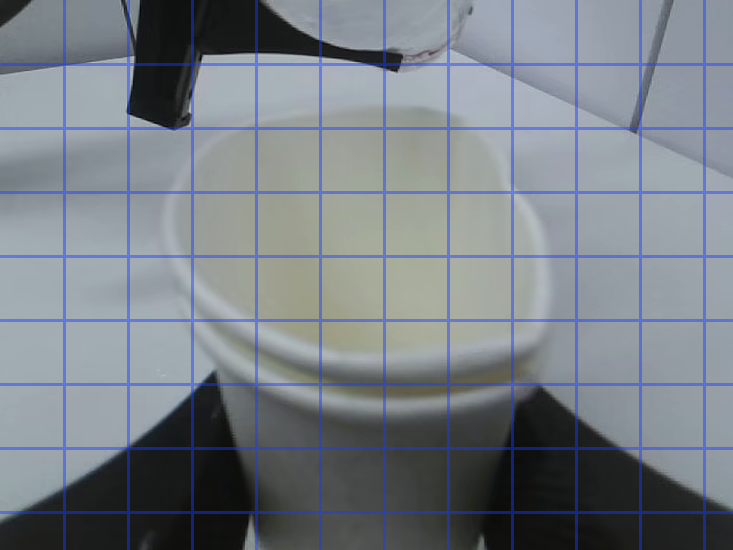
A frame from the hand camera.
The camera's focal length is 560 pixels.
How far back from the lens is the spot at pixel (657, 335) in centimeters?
It's roughly 25.3 cm from the lens.
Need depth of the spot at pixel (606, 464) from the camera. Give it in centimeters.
Estimated at 7.3 cm.
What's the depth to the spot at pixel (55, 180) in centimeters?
Looks like 40.7 cm.
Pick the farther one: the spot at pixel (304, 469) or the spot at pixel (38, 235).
The spot at pixel (38, 235) is further.
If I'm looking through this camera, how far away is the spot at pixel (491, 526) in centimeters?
Around 9.7 cm.
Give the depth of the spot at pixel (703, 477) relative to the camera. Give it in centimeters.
Roughly 19.4 cm.
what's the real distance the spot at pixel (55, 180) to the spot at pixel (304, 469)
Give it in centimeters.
Straight line: 40.2 cm.
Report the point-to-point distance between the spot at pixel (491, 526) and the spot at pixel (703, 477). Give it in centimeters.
My estimate is 13.8 cm.
